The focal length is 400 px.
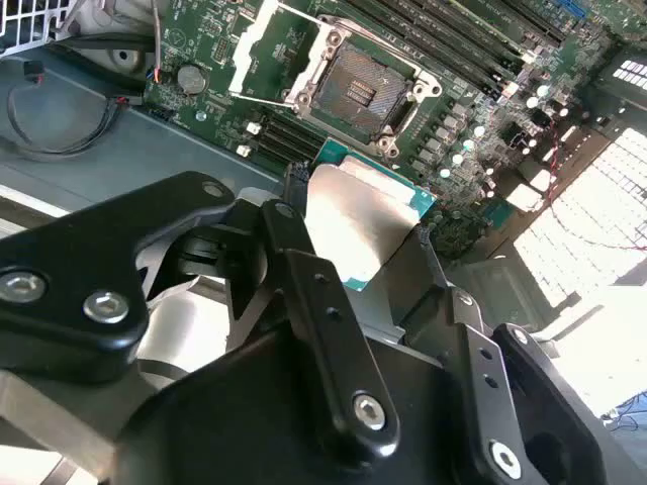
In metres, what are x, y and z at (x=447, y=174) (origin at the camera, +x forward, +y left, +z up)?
(0.323, -0.101, 0.053)

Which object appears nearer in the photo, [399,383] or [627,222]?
[399,383]

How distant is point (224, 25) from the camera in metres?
0.27

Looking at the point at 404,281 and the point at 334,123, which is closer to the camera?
the point at 404,281

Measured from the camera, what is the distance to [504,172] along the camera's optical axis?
0.33 meters

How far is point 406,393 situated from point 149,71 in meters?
0.29

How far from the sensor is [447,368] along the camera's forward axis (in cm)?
9.2

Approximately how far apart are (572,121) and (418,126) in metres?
0.11

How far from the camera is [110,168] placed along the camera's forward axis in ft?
0.80

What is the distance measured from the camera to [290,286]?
0.08m

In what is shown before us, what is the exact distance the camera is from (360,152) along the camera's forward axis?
12.64 inches

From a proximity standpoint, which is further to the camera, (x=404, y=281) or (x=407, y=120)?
(x=407, y=120)

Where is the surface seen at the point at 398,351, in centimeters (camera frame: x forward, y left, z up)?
(9.0, -1.7, -2.5)

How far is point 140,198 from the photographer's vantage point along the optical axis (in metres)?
0.09

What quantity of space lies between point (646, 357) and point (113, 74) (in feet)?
2.14

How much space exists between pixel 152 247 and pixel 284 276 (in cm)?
2.8

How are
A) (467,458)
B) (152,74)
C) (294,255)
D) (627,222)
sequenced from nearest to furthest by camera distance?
(467,458), (294,255), (627,222), (152,74)

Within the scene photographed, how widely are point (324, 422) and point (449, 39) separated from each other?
0.28 m

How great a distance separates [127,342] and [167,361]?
1.112 feet

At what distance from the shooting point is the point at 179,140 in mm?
305

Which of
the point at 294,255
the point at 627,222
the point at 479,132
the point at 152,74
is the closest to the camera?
the point at 294,255

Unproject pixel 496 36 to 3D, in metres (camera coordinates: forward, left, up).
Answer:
(0.269, -0.118, 0.138)

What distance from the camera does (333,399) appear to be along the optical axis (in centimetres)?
6.2
